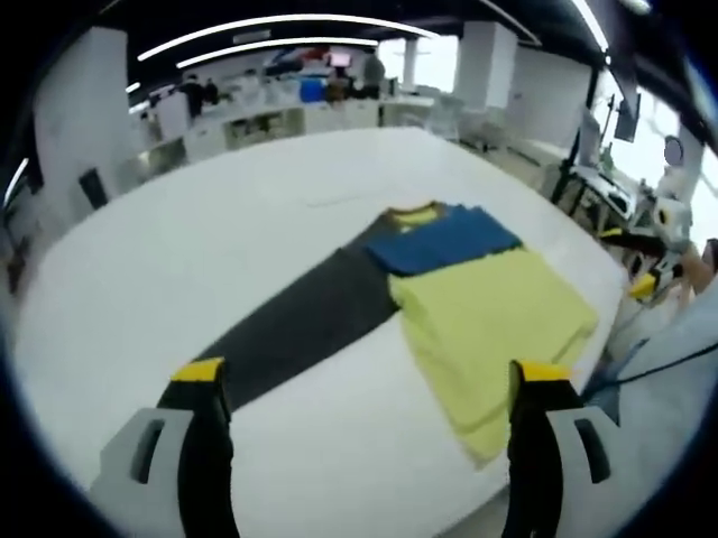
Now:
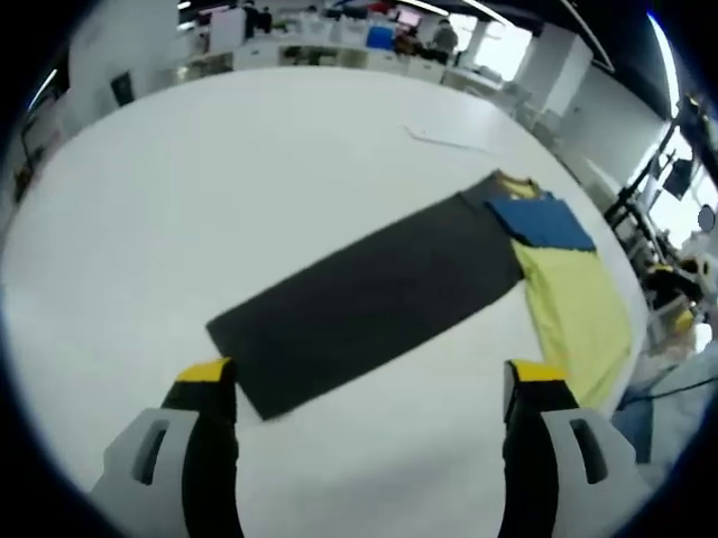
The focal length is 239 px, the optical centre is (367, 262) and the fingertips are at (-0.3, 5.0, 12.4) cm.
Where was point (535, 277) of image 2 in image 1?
[410, 305]
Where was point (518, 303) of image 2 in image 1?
[391, 334]
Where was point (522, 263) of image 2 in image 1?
[394, 296]
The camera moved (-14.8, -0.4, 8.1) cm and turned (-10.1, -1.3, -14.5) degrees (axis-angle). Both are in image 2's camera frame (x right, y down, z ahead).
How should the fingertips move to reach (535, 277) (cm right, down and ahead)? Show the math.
In image 1: (410, 305)
Lens distortion: too large to triangulate
Depth ≈ 23.9 cm
Right of the camera ≈ 20.5 cm
Down from the camera ≈ 1.8 cm
Offset = (right, down, depth) - fingertips = (20.5, 1.8, 23.9) - (-0.3, 5.0, 12.4) = (20.8, -3.2, 11.5) cm
Between the fingers? no
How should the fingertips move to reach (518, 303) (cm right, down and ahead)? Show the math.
In image 1: (391, 334)
Lens distortion: too large to triangulate
Depth ≈ 22.5 cm
Right of the camera ≈ 16.8 cm
Down from the camera ≈ 4.5 cm
Offset = (right, down, depth) - fingertips = (16.8, 4.5, 22.5) - (-0.3, 5.0, 12.4) = (17.1, -0.5, 10.1) cm
Between the fingers? no
